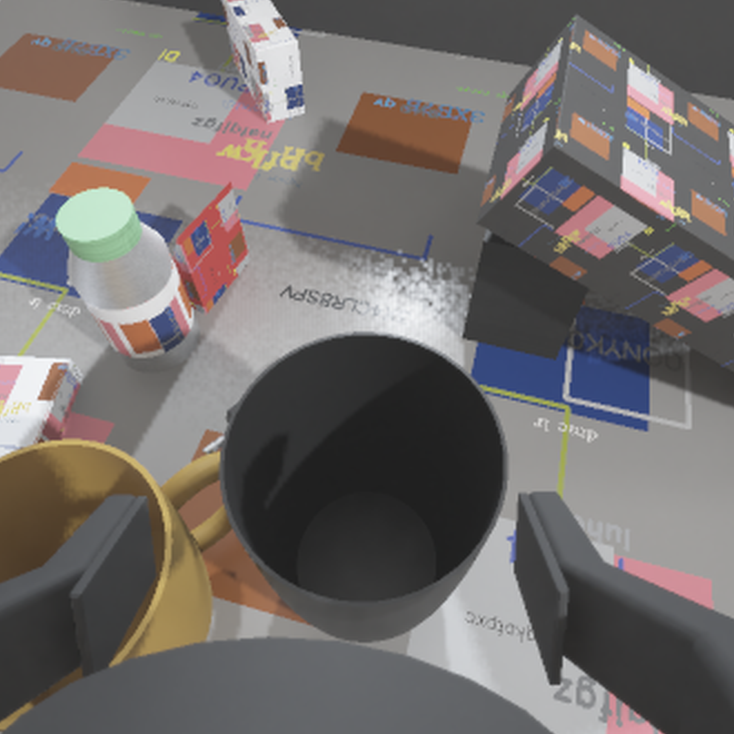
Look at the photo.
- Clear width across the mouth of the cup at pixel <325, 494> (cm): 7
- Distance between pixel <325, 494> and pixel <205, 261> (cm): 13
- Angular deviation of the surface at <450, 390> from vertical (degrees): 0
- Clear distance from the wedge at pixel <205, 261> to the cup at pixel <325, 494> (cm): 12
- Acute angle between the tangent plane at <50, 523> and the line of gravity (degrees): 4
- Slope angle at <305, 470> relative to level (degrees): 85
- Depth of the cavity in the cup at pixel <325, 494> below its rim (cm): 12
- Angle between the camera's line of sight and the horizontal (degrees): 60
